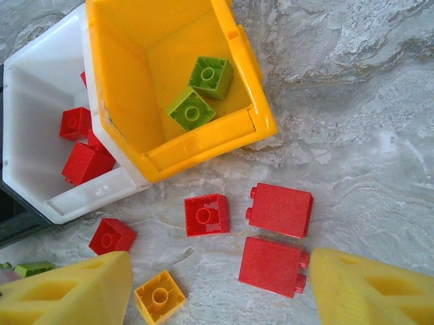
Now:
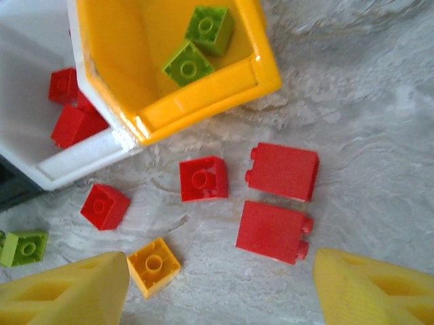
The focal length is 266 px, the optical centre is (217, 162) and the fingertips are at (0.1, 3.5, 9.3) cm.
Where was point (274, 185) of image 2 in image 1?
[273, 222]
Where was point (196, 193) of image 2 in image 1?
[200, 228]
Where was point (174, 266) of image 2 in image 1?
[179, 298]
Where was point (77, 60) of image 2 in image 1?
[92, 108]
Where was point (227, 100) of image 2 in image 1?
[228, 144]
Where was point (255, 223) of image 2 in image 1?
[256, 258]
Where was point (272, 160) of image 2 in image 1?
[270, 199]
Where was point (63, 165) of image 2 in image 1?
[73, 200]
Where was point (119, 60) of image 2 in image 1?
[129, 106]
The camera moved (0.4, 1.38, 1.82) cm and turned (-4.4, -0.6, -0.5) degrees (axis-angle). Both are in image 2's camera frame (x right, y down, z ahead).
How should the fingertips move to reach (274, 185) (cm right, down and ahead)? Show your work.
Same point in image 1: (273, 222)
Lens distortion: small, but there's too little parallax to triangulate reliably
Estimated depth ≈ 16.8 cm
Right of the camera = (x - centre x) · depth / focal length = (274 - 217) · 16.8 / 266 = 3.6 cm
Down from the camera = (y - centre y) · depth / focal length = (185 - 162) · 16.8 / 266 = 1.5 cm
From the fingertips = (right, down, depth) - fingertips = (3.6, 1.5, 16.8) - (0.1, 3.5, 9.3) = (3.5, -2.0, 7.5) cm
Between the fingers? no
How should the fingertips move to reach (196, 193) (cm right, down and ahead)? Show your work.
Same point in image 1: (200, 228)
Lens distortion: small
With the camera's turn undone = (200, 228) rotated by (4.4, 0.6, 0.5) degrees = (203, 207)
Shift in y = 207 - 193 = 14 px
Pixels from centre = 207 - 162 = 45 px
Depth = (focal length · move down - pixels from centre · move ahead) / shift = (266 · 1.38 - 45 · 1.82) / 14 = (367.08 - 81.9) / 14 = 285.18 / 14 = 20.4 cm
Right of the camera = (x - centre x) · depth / focal length = (196 - 217) · 20.4 / 266 = -1.6 cm
Down from the camera = (y - centre y) · depth / focal length = (193 - 162) · 20.4 / 266 = 2.4 cm
From the fingertips = (right, down, depth) - fingertips = (-1.6, 2.4, 20.4) - (0.1, 3.5, 9.3) = (-1.7, -1.1, 11.1) cm
Between the fingers? no
